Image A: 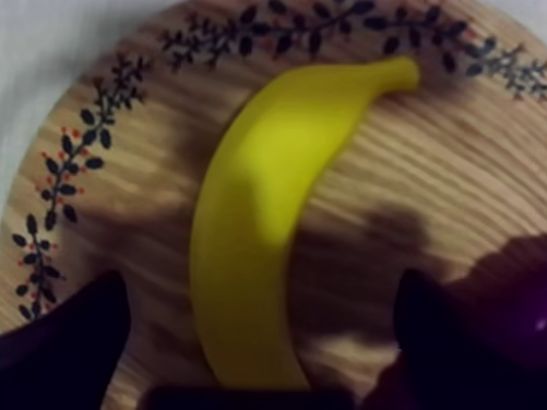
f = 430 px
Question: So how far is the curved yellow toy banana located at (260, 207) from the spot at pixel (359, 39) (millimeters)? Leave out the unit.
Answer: 70

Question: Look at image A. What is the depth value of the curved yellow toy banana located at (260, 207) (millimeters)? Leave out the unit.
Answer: 125

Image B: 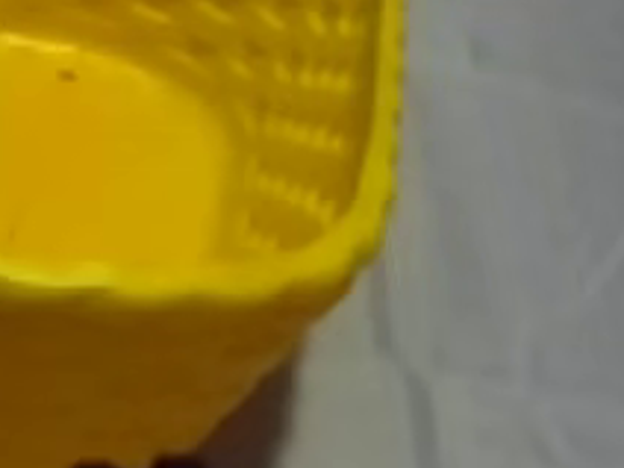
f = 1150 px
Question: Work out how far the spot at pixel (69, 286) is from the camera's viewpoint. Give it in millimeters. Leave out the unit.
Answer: 201

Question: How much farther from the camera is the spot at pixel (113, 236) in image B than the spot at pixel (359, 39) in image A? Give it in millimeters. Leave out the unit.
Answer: 221

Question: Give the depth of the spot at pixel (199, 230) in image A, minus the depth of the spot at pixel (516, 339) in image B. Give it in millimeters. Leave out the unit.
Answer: -257

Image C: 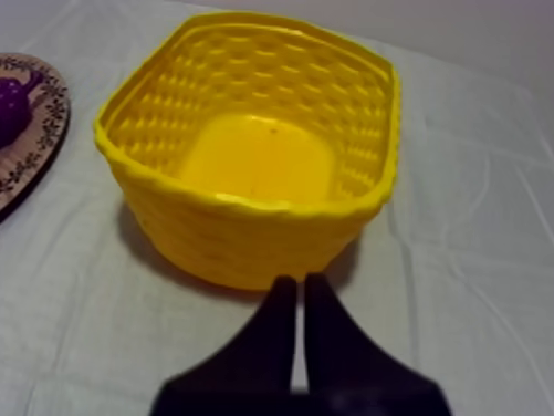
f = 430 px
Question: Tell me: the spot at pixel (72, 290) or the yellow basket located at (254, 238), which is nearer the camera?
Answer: yellow basket located at (254, 238)

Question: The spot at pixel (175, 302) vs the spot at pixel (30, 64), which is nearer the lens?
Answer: spot at pixel (175, 302)

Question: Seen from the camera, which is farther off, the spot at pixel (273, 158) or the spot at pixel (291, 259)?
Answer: spot at pixel (273, 158)

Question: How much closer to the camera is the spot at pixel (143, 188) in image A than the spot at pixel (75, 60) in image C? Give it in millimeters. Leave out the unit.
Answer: 304

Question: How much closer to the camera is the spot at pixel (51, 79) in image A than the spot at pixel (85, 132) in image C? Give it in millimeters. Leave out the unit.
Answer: 219

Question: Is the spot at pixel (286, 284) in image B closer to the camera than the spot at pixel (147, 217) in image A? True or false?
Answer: False.

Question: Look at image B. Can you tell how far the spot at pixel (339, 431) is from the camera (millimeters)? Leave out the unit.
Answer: 338

